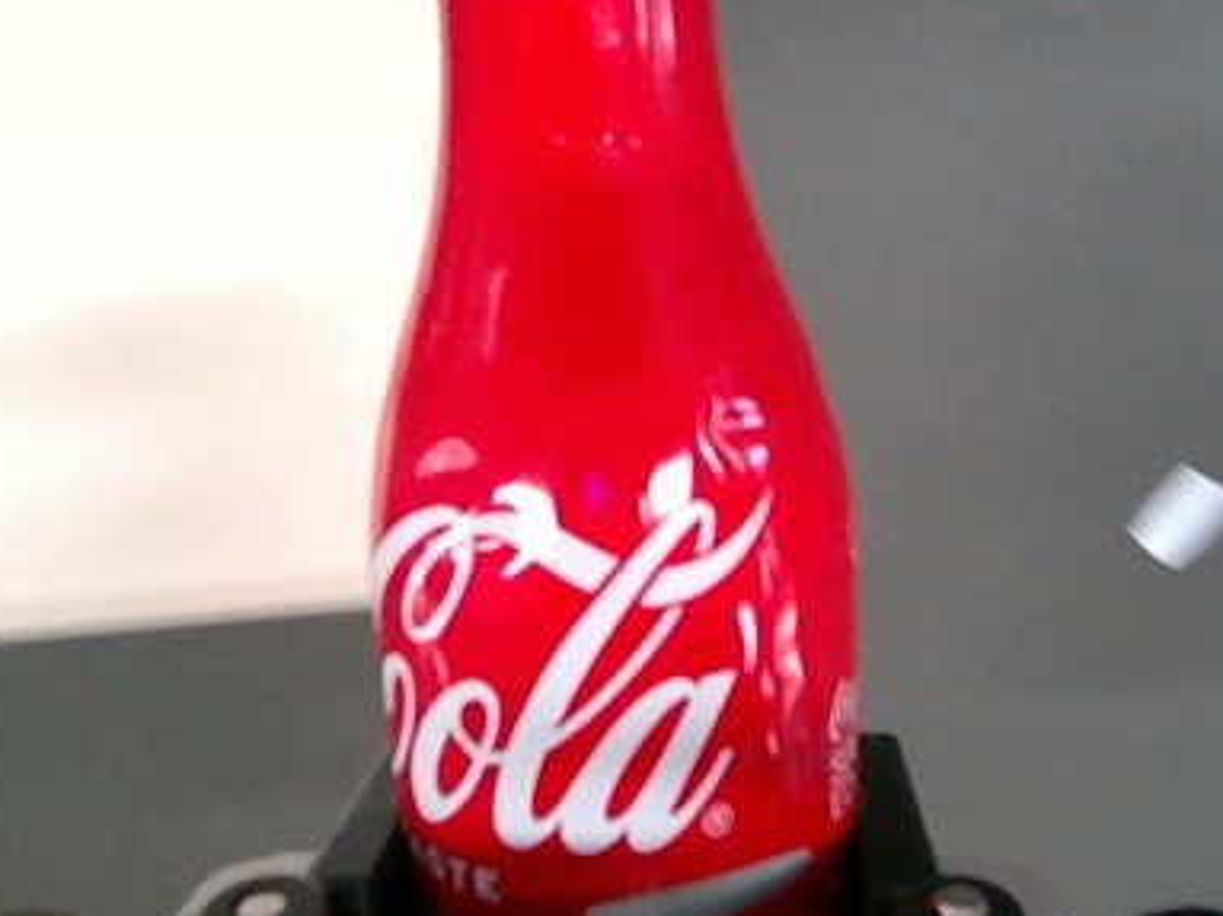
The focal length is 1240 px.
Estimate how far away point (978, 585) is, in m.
0.38
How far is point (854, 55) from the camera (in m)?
0.34
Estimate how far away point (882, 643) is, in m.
0.39
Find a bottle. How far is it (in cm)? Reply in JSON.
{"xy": [611, 496], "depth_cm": 10.9}
